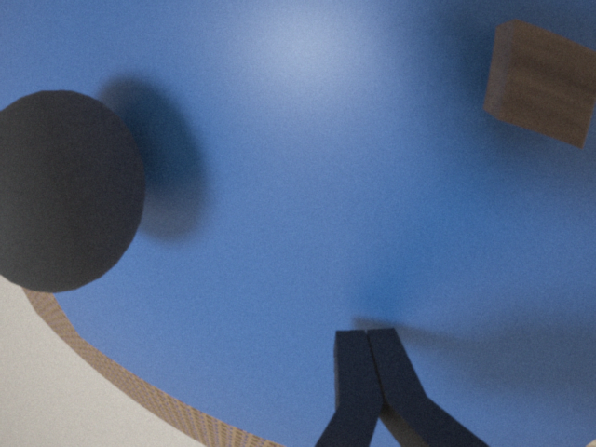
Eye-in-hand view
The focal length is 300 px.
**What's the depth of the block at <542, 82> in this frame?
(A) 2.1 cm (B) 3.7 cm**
B

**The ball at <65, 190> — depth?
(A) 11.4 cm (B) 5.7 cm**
B

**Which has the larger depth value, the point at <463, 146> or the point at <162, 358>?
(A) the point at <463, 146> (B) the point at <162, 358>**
B

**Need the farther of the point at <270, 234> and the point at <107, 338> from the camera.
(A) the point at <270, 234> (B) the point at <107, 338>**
B

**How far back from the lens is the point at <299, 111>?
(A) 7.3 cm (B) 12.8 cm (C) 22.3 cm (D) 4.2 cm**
A

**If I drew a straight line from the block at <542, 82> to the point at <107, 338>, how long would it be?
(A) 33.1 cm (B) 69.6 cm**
A

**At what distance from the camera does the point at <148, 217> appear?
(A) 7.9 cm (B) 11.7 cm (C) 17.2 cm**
B

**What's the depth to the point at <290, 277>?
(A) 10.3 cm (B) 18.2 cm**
A

